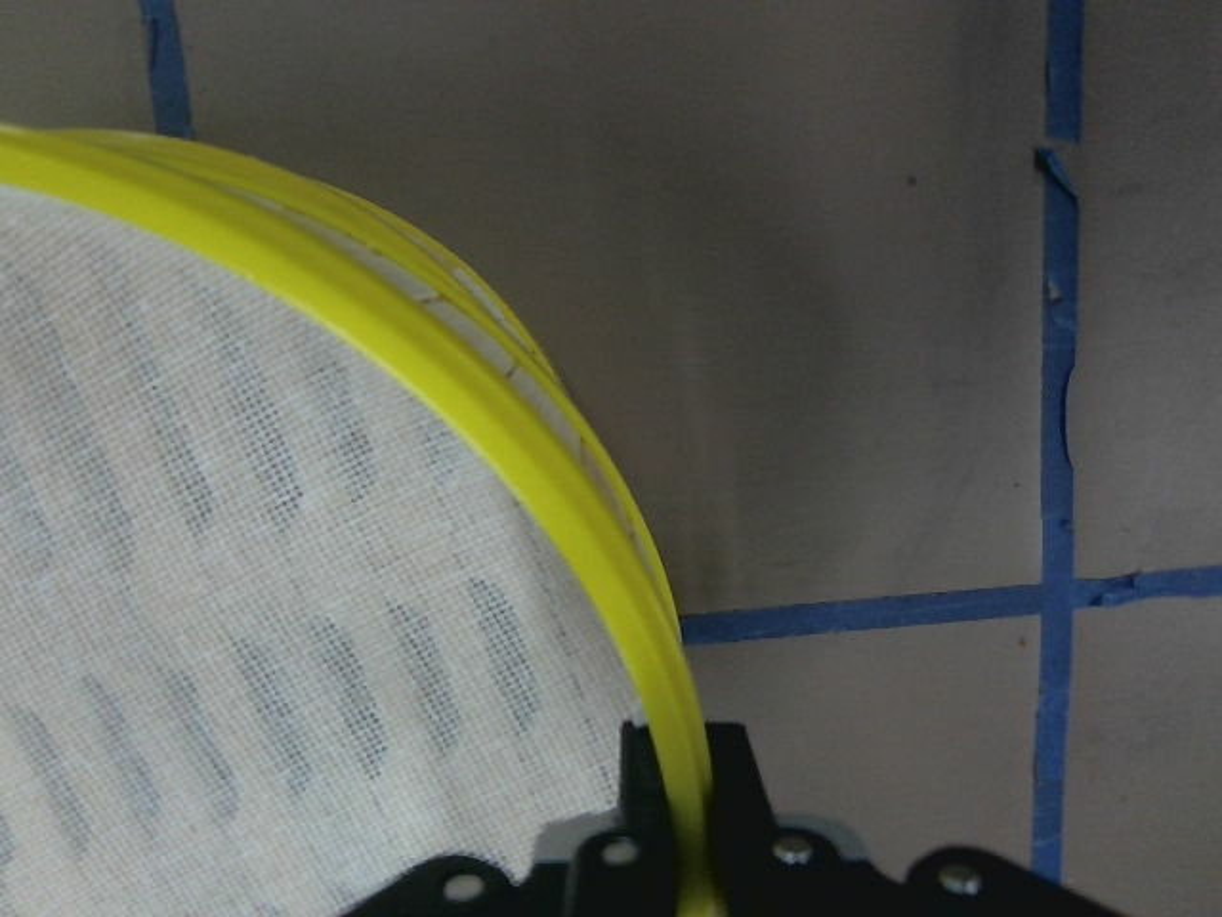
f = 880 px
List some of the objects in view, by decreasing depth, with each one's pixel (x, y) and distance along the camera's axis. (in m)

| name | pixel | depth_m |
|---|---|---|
| blue tape | [1056, 623] | 0.271 |
| blue tape | [1093, 595] | 0.269 |
| blue tape | [848, 616] | 0.267 |
| blue tape | [1070, 41] | 0.238 |
| blue tape | [167, 67] | 0.231 |

